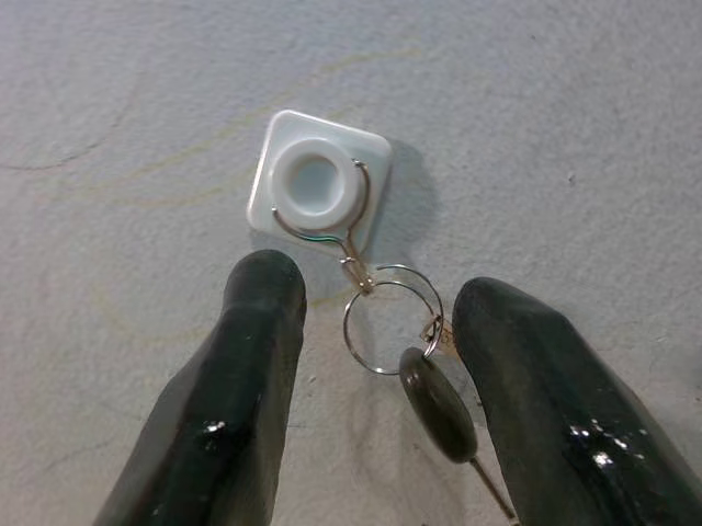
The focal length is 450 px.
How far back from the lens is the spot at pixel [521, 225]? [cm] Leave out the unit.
14.9
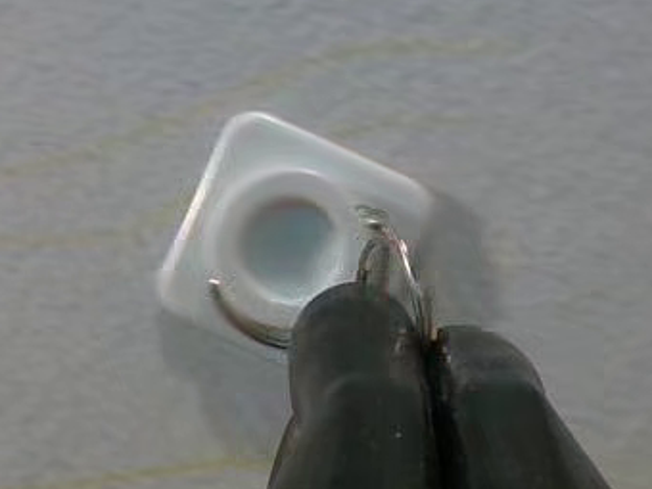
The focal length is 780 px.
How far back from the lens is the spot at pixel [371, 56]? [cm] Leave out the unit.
15.3
